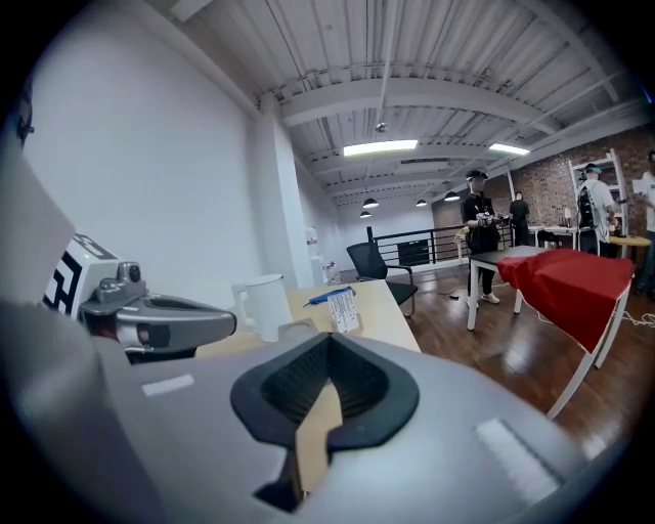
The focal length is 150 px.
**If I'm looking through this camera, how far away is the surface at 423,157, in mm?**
2860 millimeters

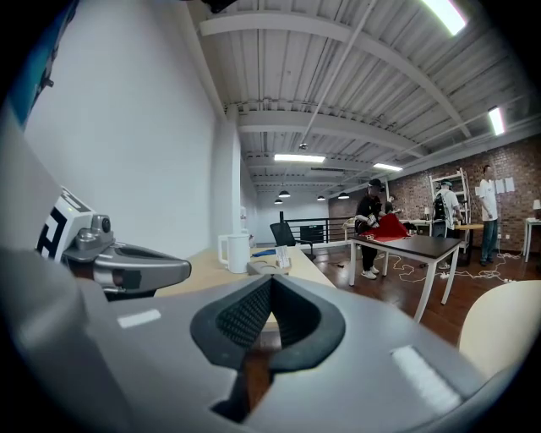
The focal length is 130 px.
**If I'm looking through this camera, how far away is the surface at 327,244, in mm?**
3968 millimeters

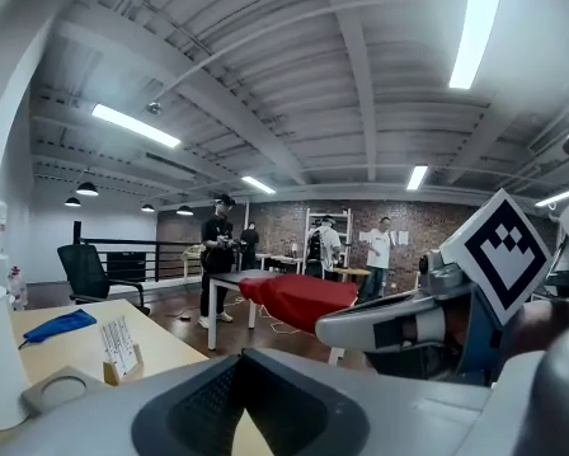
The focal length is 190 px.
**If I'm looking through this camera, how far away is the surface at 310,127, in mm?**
3000 millimeters

